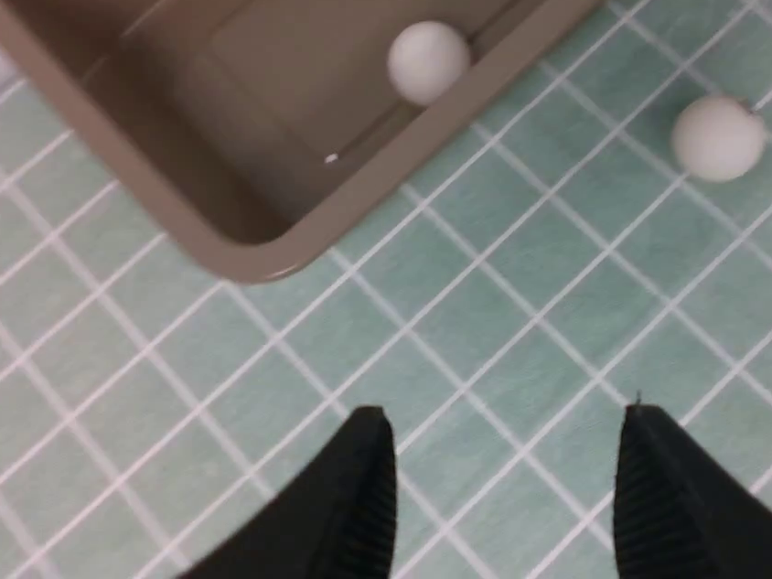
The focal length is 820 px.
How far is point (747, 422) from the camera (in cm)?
35.9
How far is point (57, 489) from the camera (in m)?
0.377
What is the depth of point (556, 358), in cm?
37.2
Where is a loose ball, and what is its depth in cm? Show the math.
Pixel: (718, 137)
Endpoints: (686, 107), (749, 170)
Size in the image = √((749 - 686)² + (170 - 107)²) = 89 px
Actual size ≈ 3.9 cm
Distance from the camera = focal length · actual size / size in the image = 820 · 3.9 / 89 = 35.9 cm
